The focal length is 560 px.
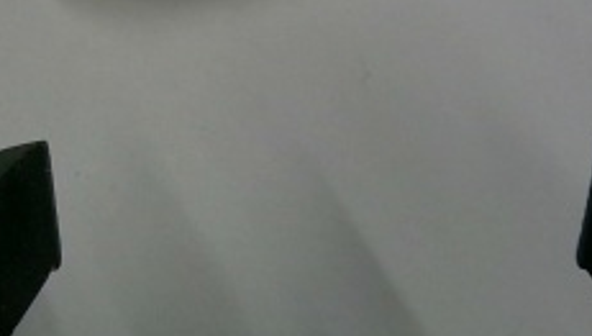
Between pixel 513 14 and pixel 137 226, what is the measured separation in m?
0.144

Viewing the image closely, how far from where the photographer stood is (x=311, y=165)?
145 mm

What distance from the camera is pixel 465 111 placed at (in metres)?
0.168

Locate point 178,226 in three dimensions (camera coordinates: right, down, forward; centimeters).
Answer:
(-2.7, 1.3, 12.9)

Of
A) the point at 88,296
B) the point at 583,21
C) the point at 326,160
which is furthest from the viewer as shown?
the point at 583,21

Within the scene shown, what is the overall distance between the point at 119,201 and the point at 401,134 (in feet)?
0.256

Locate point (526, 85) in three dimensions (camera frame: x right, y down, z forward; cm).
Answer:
(7.3, -2.6, 17.9)

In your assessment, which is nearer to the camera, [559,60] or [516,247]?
[516,247]

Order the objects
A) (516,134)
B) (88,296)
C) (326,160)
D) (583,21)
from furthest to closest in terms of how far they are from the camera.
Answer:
(583,21), (516,134), (326,160), (88,296)

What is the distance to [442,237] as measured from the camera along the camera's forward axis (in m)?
0.148

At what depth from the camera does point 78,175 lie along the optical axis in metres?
0.126

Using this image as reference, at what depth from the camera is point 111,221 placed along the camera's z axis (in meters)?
0.125

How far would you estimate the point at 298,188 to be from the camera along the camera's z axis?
0.141 m

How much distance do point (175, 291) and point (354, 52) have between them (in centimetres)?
8.5

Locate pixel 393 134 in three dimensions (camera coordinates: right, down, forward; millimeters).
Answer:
(27, -10, 157)

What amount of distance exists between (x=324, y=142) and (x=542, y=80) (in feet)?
0.269

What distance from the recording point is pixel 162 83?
142mm

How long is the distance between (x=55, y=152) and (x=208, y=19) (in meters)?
0.057

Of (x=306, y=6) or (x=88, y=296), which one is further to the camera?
(x=306, y=6)

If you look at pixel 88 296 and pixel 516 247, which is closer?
pixel 88 296

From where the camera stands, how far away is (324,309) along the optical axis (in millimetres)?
132

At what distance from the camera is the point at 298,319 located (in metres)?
0.129

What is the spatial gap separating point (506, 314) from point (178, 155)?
9.1 cm
